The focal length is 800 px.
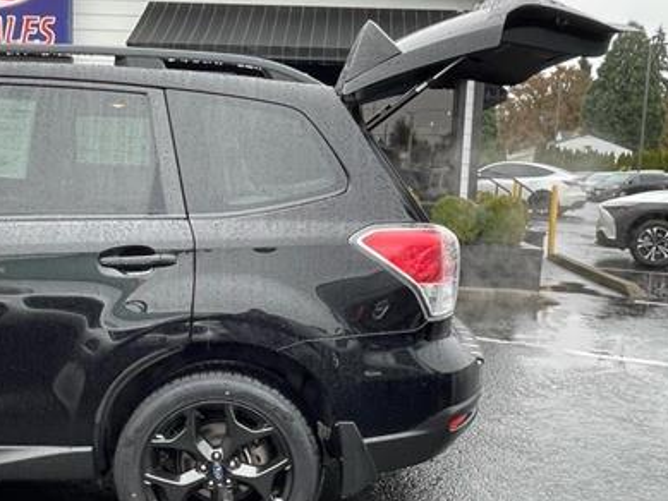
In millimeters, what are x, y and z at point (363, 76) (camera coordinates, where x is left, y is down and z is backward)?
(-116, -698, -3240)

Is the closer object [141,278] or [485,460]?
[141,278]

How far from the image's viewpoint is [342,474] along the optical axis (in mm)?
2899

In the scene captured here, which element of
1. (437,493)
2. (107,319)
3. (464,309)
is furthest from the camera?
(464,309)

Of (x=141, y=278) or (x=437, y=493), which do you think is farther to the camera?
(x=437, y=493)

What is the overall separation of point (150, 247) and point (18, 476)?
3.11ft

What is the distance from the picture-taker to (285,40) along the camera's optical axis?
34.2 feet

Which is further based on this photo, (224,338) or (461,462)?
(461,462)

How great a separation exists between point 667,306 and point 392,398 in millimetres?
6997

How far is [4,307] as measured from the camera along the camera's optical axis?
9.11 feet

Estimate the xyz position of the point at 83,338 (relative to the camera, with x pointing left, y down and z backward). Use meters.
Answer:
(0.88, 0.31, -2.80)

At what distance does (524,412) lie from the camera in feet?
16.2

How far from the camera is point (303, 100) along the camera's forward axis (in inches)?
121

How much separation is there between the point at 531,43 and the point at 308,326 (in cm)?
156

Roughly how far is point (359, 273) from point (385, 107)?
3.91ft

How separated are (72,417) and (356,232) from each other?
121cm

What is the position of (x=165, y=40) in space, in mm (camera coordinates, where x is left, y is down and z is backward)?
(2210, -2758, -10574)

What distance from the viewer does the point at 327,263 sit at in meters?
2.87

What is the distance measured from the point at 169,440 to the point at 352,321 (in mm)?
786

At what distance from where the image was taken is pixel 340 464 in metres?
2.92

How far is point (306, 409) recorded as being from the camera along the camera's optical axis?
2.96m

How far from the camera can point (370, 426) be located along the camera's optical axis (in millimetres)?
2896

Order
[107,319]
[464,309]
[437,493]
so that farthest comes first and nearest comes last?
1. [464,309]
2. [437,493]
3. [107,319]
